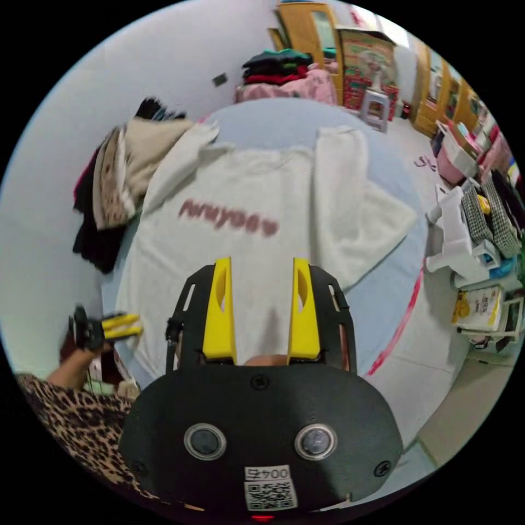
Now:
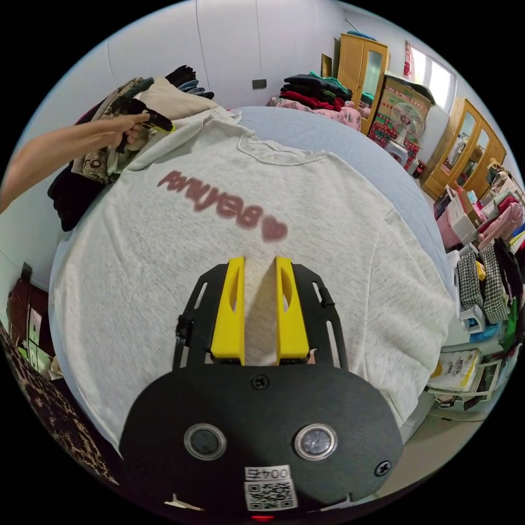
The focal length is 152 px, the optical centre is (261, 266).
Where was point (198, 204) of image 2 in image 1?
[216, 223]
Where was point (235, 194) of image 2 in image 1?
[239, 207]
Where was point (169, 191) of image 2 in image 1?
[190, 217]
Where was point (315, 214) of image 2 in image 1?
[296, 207]
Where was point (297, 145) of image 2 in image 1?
[273, 146]
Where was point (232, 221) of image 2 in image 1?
[242, 230]
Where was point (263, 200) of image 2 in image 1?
[259, 206]
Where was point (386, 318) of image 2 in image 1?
[357, 267]
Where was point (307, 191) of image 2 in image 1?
[287, 190]
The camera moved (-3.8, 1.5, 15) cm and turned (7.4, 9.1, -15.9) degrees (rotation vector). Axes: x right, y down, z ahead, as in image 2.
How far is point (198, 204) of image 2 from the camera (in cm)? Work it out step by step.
Match in image 1: (216, 223)
Lens distortion: too large to triangulate
Depth ~ 30.4 cm
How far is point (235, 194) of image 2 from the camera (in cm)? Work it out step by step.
Match in image 1: (239, 207)
Lens distortion: too large to triangulate
Depth ~ 30.7 cm
